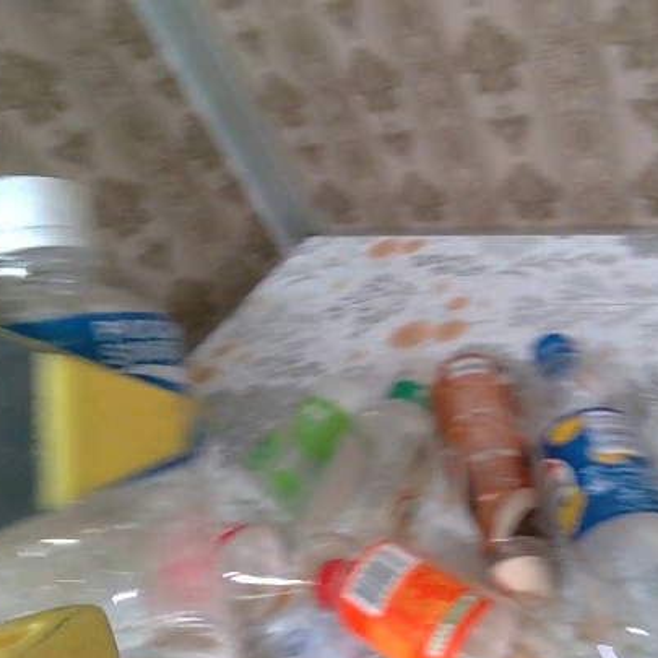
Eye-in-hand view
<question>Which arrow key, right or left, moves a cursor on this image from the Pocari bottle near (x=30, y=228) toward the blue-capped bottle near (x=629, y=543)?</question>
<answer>right</answer>
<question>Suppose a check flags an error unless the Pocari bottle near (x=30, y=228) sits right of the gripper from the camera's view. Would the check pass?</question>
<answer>no</answer>
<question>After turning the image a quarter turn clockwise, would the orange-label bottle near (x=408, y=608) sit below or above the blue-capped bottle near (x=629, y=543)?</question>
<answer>above</answer>
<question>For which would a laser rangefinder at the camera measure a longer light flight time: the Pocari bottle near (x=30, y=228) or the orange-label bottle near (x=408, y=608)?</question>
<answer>the orange-label bottle</answer>
